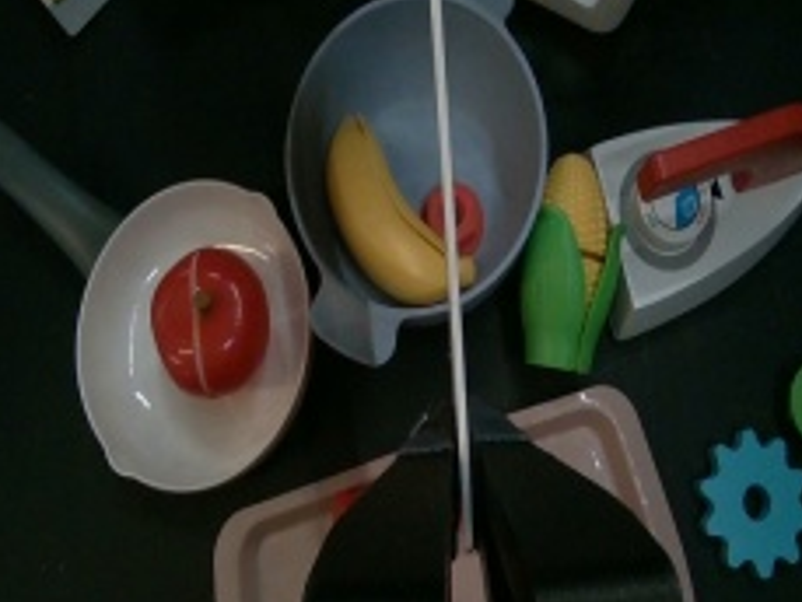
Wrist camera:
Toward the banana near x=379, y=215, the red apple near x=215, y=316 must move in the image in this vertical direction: up.
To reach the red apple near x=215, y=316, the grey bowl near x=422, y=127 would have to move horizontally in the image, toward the left.
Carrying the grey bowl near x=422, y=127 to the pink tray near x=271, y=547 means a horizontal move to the left in the frame.
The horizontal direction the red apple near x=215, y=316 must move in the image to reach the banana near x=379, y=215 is right.
